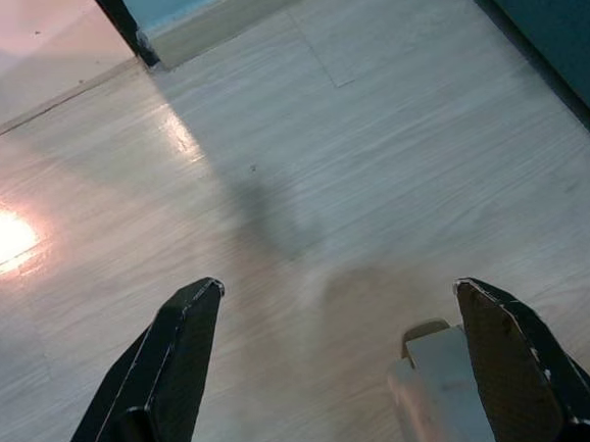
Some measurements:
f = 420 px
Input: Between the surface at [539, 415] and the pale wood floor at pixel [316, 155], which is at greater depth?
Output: The pale wood floor at pixel [316, 155].
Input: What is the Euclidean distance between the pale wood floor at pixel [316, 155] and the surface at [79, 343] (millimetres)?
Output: Approx. 388mm.
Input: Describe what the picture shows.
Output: Two dark gripper fingers are held apart above a pale wood-look floor, with a light grey object by the right finger, a bright reflection on the left and parts of a wall and a dark teal object along the top.
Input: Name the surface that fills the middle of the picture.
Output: Pale wood-look floor
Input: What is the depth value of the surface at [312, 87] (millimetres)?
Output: Approx. 603mm.
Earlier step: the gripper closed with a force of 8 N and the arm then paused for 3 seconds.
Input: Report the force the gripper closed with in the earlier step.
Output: The gripper closed with a force of 8 N.
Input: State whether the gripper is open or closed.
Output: The gripper is open.
